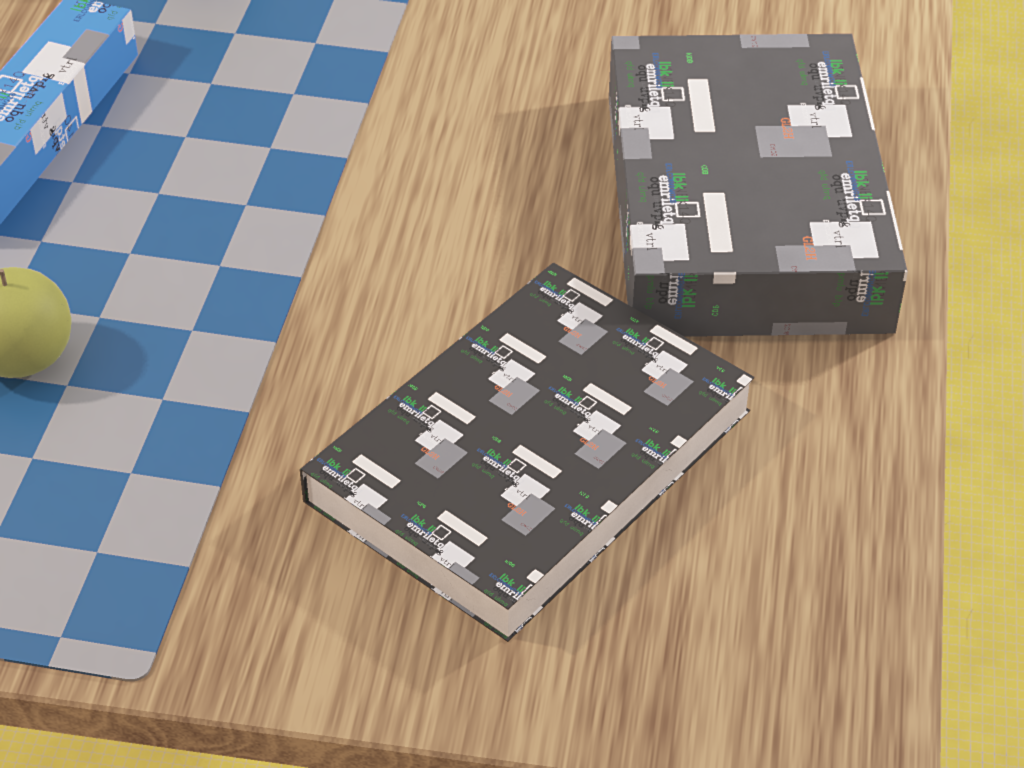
which nearer the spot at (264,661) or the box at pixel (752,186) = spot at (264,661)
which nearer the spot at (713,561) or the spot at (534,258) = spot at (713,561)
the book at pixel (527,447) observed depth (cm) = 104
range the book at pixel (527,447) to the box at pixel (752,186) (cm) = 22
depth of the spot at (698,645) (cm) = 99
the spot at (728,195) depth (cm) = 115
